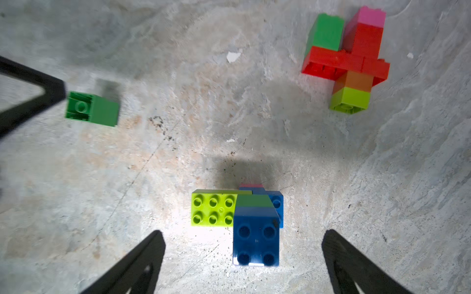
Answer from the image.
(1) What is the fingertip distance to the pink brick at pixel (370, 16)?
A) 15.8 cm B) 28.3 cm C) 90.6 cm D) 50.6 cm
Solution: B
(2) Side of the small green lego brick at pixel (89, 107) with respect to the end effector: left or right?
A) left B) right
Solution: A
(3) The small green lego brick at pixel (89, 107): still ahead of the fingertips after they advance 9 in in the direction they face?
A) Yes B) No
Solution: B
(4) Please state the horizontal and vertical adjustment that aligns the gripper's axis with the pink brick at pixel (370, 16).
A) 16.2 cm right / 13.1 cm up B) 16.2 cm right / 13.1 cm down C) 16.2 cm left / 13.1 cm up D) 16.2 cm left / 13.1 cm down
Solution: A
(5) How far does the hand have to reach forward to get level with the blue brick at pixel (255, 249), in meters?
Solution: 0.007 m.
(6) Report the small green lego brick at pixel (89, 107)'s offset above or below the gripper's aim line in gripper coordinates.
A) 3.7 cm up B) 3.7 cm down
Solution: A
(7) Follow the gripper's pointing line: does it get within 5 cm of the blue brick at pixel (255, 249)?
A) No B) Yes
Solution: B
